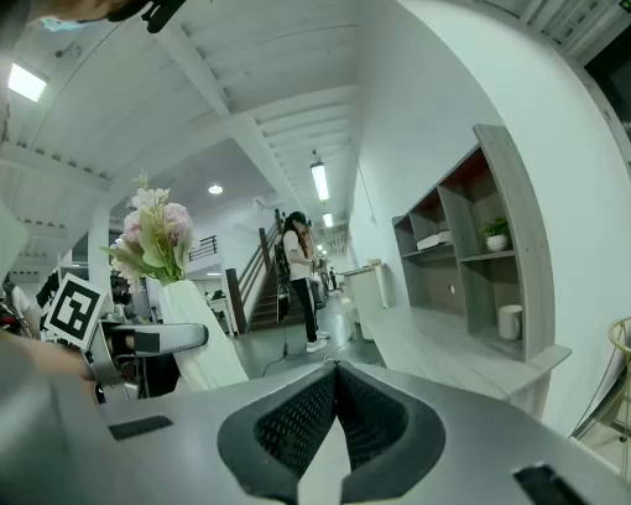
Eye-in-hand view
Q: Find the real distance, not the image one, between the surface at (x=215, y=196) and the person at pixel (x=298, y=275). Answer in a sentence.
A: It comes to 2.70 m.
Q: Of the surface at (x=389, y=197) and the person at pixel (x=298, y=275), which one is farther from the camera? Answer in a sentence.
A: It would be the person at pixel (x=298, y=275).
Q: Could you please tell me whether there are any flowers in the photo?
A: Yes, there are.
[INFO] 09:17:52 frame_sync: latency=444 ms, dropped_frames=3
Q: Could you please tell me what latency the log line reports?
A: The log line reports a latency of 444 ms.
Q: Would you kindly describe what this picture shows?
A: A wide-angle view past a dark gripper shows a bright indoor space with a vase of flowers on the left, a person standing near a staircase, and a grey shelf unit by a white wall on the right.
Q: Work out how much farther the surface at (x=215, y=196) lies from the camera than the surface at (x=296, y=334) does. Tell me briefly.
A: 0.96 m farther.
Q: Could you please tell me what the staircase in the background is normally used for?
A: Walking between floors.
